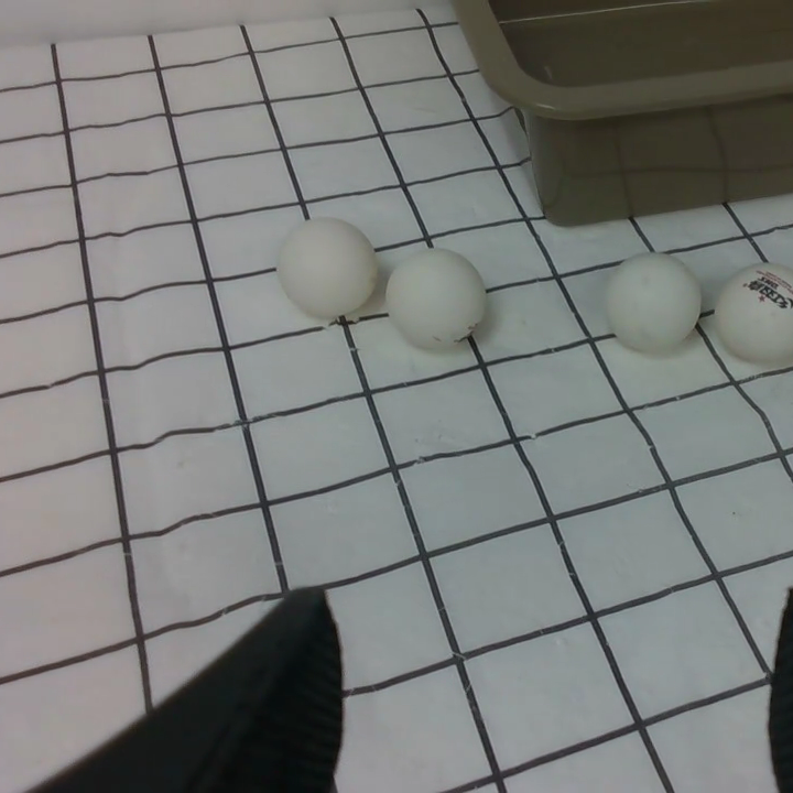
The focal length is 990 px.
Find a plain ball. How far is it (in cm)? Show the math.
Pixel: (326, 268)
Edge pixels: (291, 232), (362, 303)
Size in pixels = sqrt((362 - 291)^2 + (303 - 232)^2) = 100 px
True size ≈ 4.0 cm
Distance = focal length * true size / size in pixels = 990 * 4.0 / 100 = 39.6 cm
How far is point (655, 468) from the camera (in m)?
0.386
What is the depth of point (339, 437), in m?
0.384
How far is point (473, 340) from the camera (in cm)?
42.0
